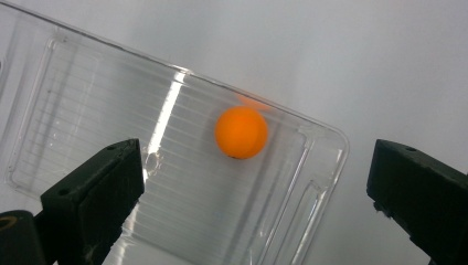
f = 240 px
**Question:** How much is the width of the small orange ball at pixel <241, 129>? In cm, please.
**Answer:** 3.8

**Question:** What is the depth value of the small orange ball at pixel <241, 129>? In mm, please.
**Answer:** 170

